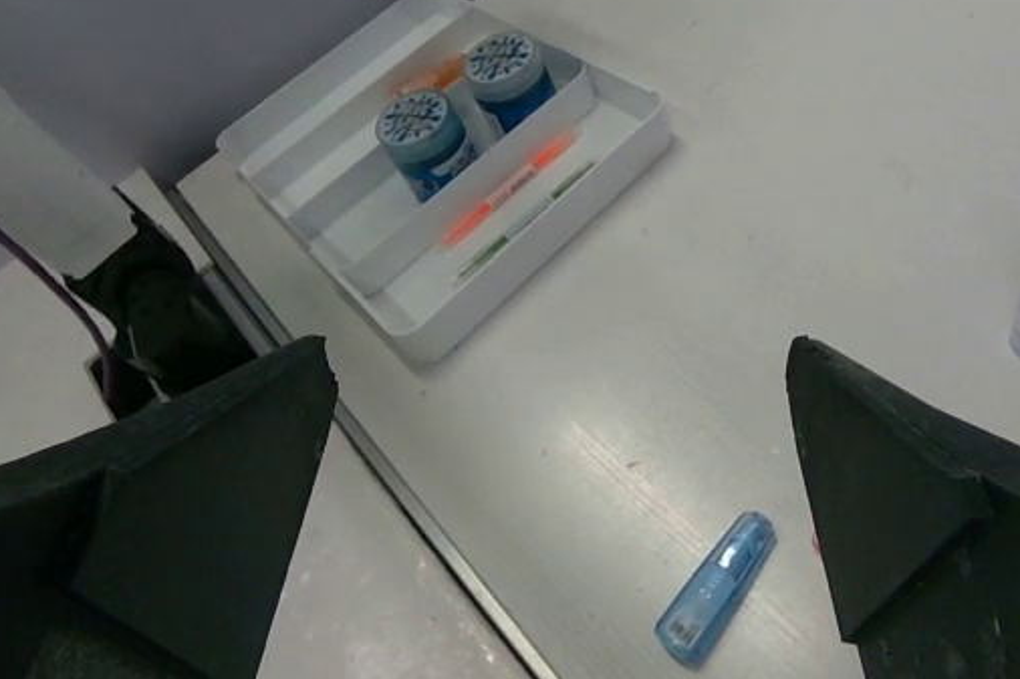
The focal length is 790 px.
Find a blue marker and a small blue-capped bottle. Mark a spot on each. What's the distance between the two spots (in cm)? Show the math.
Blue marker: pixel (712, 597), depth ≈ 40.5 cm
Small blue-capped bottle: pixel (504, 69), depth ≈ 61.5 cm
Gap across the image ≈ 34.5 cm
Depth gap = 61.5 − 40.5 = 21.0 cm
Total distance = √(gap across the image² + depth gap²) = √(34.5² + 21.0²) = 40.4 cm
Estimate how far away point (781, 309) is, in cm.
50.9
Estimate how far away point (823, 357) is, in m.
0.128
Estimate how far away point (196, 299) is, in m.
0.557
